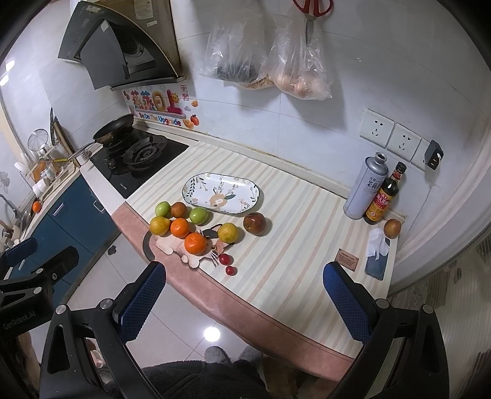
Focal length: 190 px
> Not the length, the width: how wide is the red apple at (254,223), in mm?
The physical width of the red apple at (254,223) comes out to 70 mm.
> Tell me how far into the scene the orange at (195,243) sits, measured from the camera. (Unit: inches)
The depth of the orange at (195,243) is 20 in.
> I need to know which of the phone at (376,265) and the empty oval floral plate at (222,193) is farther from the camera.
Comparing how far the phone at (376,265) and the empty oval floral plate at (222,193) are from the camera, the farther is the empty oval floral plate.
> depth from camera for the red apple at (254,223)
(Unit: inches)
From the lens, the red apple at (254,223) is about 21 in away.
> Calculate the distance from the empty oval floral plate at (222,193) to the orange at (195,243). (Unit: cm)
Straight-line distance, the empty oval floral plate at (222,193) to the orange at (195,243): 23 cm.
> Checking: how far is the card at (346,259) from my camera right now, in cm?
The card at (346,259) sits 50 cm from the camera.
